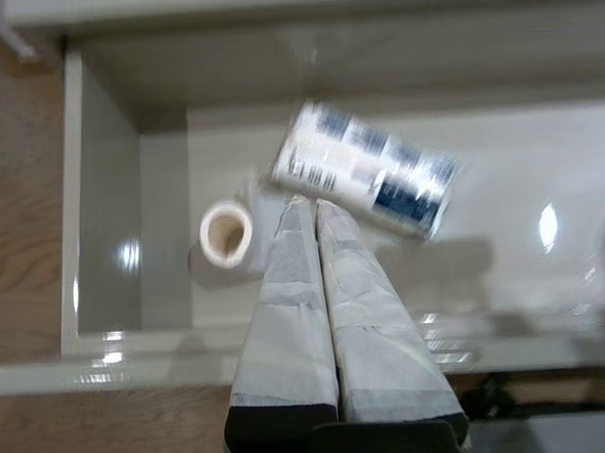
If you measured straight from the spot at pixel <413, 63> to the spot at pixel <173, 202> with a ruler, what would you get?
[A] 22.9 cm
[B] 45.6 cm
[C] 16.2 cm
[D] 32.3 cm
D
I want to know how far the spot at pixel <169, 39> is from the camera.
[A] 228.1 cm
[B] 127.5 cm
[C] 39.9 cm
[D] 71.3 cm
C
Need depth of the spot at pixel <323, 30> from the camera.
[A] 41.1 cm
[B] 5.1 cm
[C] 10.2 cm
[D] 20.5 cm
A
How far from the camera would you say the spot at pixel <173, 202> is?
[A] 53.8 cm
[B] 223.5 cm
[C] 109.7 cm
A
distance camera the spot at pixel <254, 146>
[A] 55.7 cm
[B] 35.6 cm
A
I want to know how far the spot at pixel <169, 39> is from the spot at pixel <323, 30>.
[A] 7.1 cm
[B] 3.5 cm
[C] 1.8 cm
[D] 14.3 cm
D
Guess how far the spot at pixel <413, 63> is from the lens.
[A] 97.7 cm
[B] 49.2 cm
B
